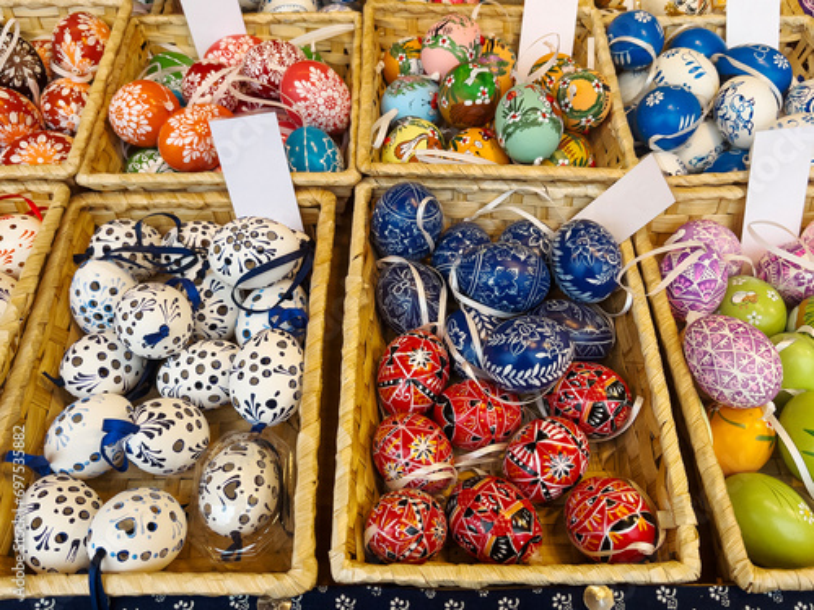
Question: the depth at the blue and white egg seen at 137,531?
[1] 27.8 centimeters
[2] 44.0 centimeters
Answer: [2] 44.0 centimeters

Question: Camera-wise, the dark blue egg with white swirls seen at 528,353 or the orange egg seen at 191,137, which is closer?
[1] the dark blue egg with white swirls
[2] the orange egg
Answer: [1] the dark blue egg with white swirls

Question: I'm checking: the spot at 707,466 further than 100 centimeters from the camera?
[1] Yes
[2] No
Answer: [2] No

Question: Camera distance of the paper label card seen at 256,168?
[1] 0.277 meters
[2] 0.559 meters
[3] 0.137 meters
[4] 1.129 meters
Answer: [2] 0.559 meters

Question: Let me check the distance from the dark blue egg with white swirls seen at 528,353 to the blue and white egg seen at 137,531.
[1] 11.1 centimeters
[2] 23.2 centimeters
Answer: [2] 23.2 centimeters

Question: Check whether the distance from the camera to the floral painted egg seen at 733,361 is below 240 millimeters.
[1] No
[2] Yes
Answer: [1] No

